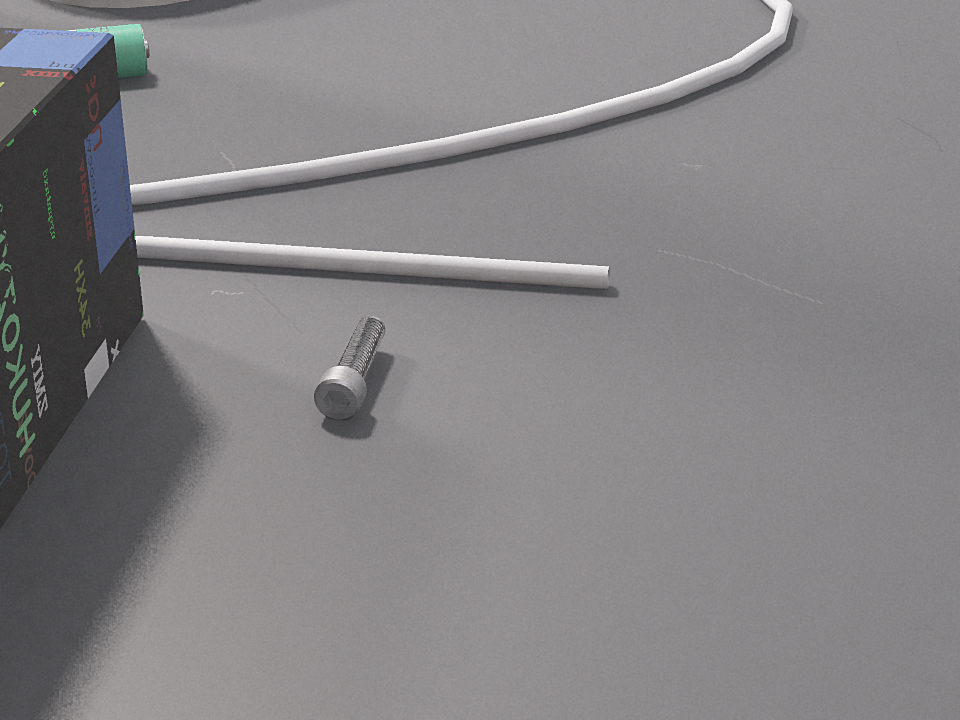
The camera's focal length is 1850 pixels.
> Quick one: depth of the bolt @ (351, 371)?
About 0.356 m.
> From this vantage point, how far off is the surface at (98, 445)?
About 0.350 m.
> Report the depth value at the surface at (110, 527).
About 0.326 m.
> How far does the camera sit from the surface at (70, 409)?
About 0.354 m.
